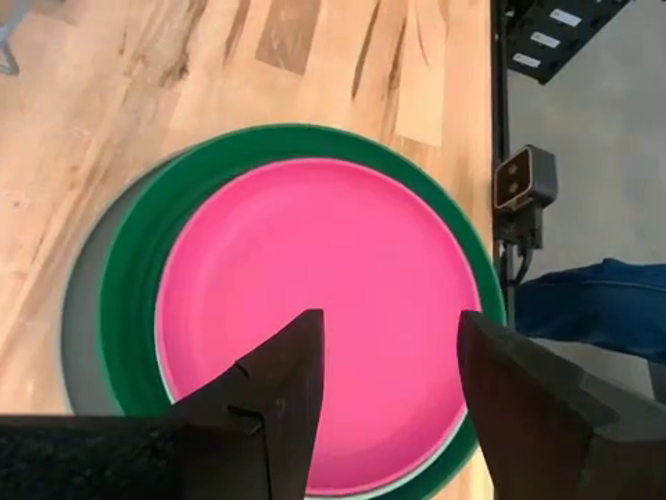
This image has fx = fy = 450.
* **sensor-to-surface at (x=497, y=468) distance (m):** 0.081
* **the surface at (x=433, y=188) depth from viewpoint (m):** 0.323
* **camera proximity the surface at (x=607, y=367) vs the surface at (x=199, y=179):** surface at (x=199, y=179)
* **estimated depth of the surface at (x=125, y=463) (m):** 0.035
* **distance from camera to the surface at (x=215, y=221) (m):** 0.262
* **the surface at (x=607, y=367) to the surface at (x=125, y=463) straight line (m):** 1.319
